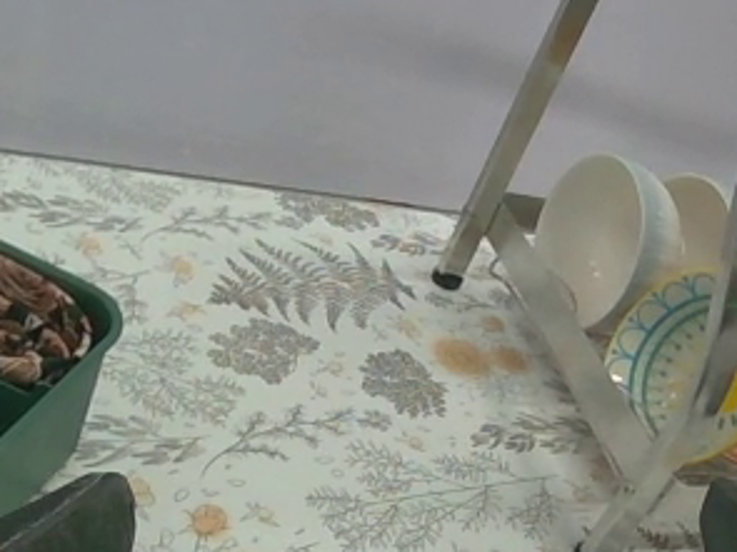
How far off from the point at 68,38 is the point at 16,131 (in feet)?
0.256

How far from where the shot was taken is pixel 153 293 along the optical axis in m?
0.612

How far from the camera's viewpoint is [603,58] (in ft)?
2.648

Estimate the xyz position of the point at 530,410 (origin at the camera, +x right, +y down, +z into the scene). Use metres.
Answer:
(0.108, 0.089, 0.639)

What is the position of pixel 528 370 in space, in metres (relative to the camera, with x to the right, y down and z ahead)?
(0.111, 0.066, 0.674)

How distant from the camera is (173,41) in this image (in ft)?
2.312

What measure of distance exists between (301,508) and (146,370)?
0.121 m

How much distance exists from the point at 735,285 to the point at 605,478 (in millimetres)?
197

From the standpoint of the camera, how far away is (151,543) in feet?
1.511

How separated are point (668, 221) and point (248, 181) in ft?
1.095

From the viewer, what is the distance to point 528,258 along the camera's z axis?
0.662m

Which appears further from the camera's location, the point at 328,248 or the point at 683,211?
the point at 328,248

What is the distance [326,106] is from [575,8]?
22.9 cm

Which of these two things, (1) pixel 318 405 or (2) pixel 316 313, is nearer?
(1) pixel 318 405

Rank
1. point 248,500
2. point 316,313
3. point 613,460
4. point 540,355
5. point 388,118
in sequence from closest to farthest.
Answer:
point 248,500, point 613,460, point 316,313, point 540,355, point 388,118

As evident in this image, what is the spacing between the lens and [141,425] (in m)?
0.519

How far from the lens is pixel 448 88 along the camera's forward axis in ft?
2.596

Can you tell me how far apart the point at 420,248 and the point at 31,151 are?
29.0 centimetres

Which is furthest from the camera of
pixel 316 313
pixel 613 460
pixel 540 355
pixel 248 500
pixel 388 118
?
pixel 388 118

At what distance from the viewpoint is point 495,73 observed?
2.602 ft

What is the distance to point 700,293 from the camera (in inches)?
23.17

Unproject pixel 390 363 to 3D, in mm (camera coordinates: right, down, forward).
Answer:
(15, 57, 632)
